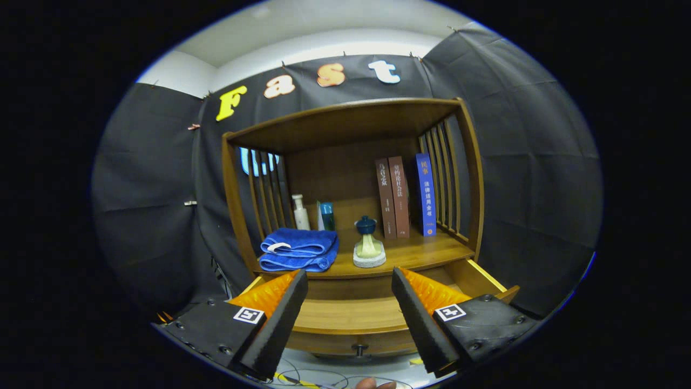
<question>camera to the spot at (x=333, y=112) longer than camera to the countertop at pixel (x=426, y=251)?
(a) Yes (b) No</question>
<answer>(b) No</answer>
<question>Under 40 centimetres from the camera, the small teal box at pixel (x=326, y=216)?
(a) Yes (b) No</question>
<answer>(b) No</answer>
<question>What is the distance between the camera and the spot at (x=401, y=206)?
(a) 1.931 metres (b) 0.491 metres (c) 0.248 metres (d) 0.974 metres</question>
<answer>(b) 0.491 metres</answer>
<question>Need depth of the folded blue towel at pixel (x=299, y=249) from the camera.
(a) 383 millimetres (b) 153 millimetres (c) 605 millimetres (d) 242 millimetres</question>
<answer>(a) 383 millimetres</answer>
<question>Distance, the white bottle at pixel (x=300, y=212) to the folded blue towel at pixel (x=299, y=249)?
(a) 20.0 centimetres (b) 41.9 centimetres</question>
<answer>(a) 20.0 centimetres</answer>
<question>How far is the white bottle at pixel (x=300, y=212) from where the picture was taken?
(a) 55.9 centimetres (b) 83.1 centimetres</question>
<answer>(a) 55.9 centimetres</answer>
